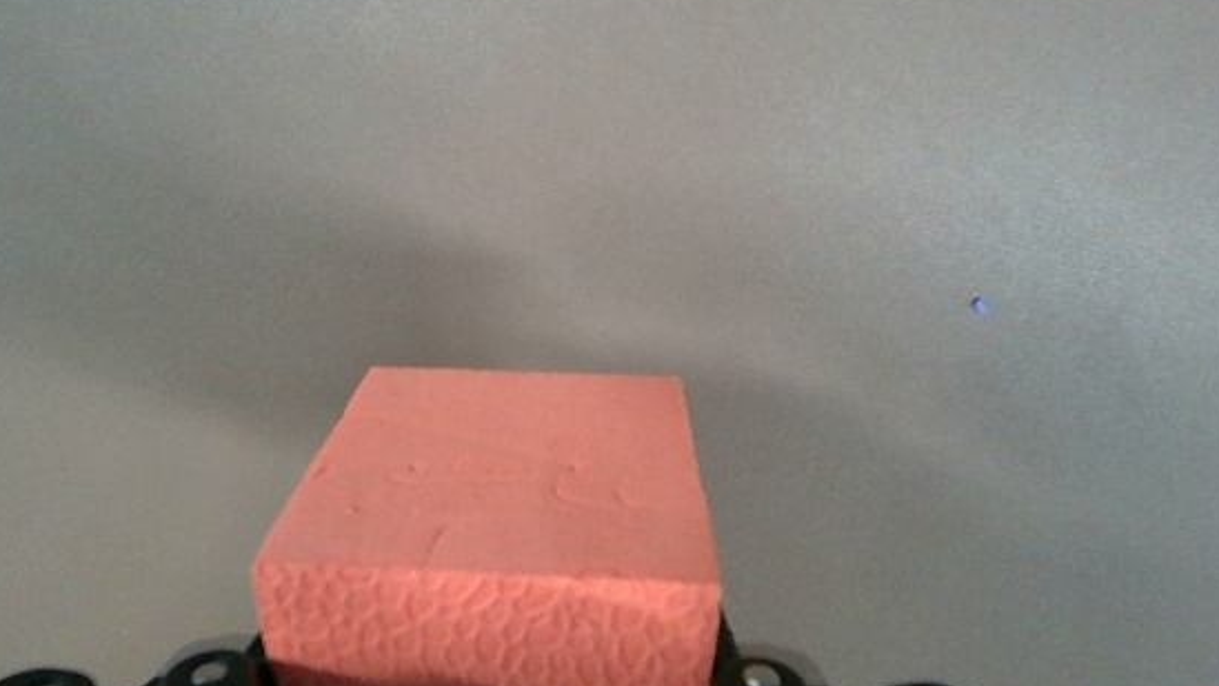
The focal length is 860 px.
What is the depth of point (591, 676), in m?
0.110
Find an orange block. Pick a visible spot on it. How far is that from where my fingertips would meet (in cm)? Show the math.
Where the fingertips would meet: at (510, 621), depth ~ 16.4 cm
Orange block: at (491, 573), depth ~ 10.7 cm
Forward = object depth - fingertip depth = 10.7 - 16.4 = -5.7 cm
Right of the fingertips ~ 0.1 cm
Down from the fingertips ~ -2.8 cm
Total distance = sqrt(forward**2 + right**2 + down**2) = sqrt((-5.7)**2 + 0.1**2 + (-2.8)**2) = 6.4 cm
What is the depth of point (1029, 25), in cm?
21.8
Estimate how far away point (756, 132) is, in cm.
22.9
